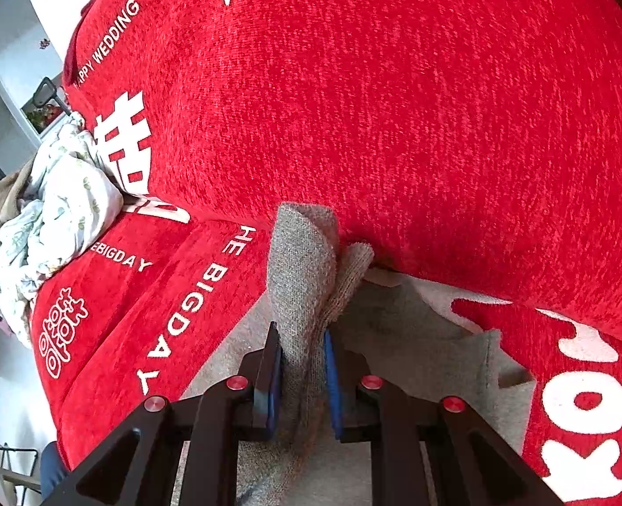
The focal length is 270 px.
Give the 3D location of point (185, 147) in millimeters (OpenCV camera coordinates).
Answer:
(-148, -128, 283)

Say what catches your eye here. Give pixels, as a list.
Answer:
- crumpled white floral-print cloth [58,208]

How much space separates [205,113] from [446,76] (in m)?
0.226

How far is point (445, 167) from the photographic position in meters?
0.148

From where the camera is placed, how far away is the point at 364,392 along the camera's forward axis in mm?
71

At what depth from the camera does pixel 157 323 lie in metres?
0.300

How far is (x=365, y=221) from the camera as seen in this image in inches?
8.16

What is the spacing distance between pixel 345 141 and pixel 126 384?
0.344m

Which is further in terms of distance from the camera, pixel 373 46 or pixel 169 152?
pixel 169 152

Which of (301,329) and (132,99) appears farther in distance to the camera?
(132,99)

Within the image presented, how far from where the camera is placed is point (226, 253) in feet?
1.199

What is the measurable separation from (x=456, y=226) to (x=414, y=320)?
0.307 ft

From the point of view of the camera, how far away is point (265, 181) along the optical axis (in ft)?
0.776

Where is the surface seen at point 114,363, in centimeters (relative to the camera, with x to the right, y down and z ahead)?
(-25.8, 14.3, 26.8)

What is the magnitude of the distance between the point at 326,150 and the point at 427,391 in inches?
7.64

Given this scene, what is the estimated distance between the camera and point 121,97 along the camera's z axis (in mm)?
357

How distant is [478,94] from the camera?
0.371 feet

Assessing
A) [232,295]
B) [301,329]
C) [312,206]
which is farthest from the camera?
[232,295]
